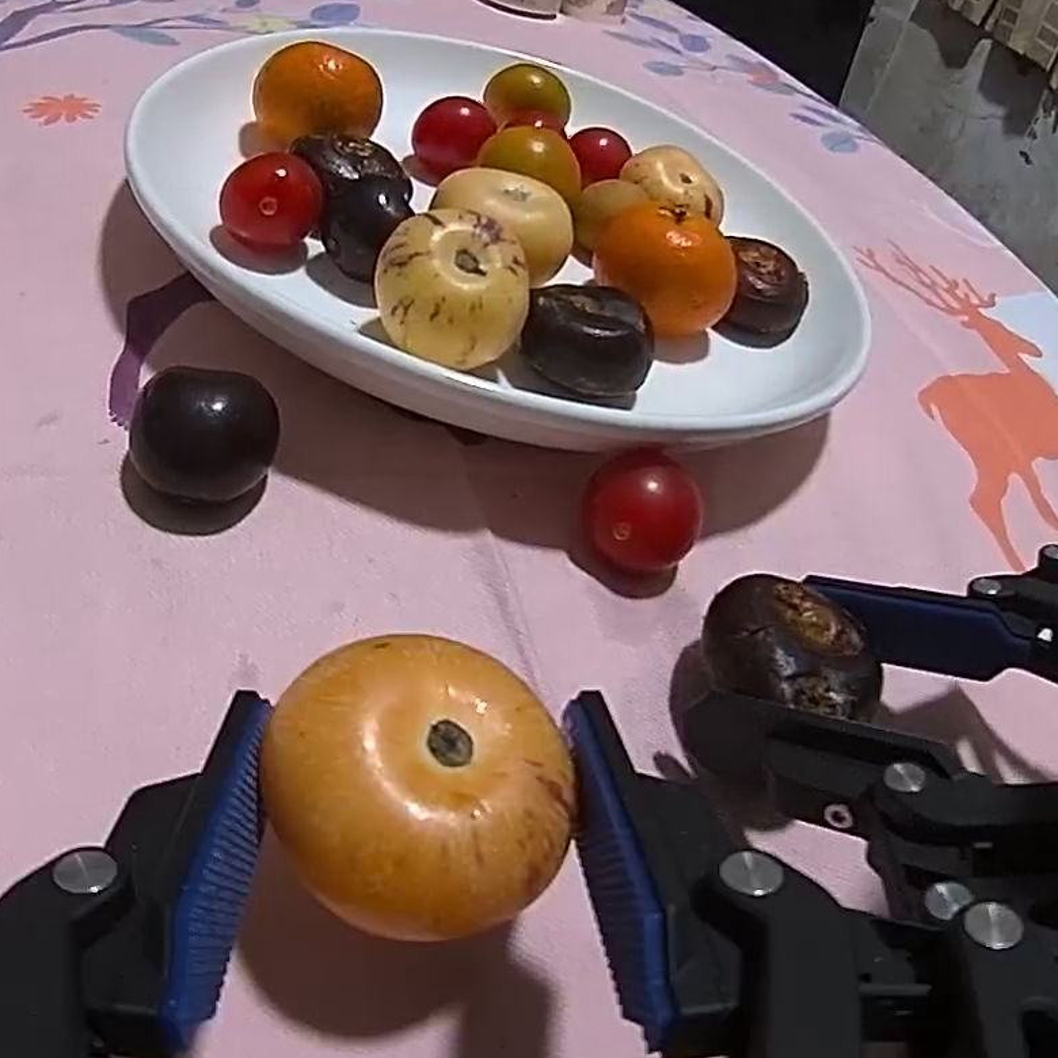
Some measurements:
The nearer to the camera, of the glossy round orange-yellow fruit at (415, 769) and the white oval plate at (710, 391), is the glossy round orange-yellow fruit.
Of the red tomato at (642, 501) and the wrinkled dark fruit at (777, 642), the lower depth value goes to the wrinkled dark fruit.
